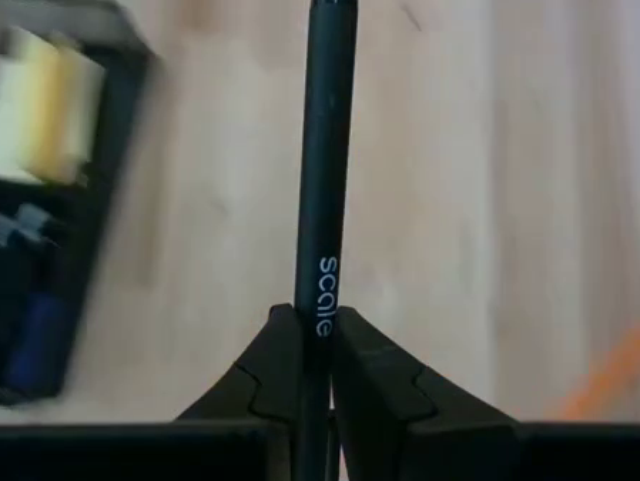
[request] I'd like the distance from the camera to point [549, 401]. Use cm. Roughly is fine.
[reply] The camera is 23 cm from point [549, 401].
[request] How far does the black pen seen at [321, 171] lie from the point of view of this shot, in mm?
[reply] Maybe 92 mm.
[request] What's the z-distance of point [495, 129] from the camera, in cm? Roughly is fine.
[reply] I'd say 26 cm.
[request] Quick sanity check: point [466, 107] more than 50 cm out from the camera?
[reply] no
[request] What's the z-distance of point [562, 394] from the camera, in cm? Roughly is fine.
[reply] Depth: 23 cm.
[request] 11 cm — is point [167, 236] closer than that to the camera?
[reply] no
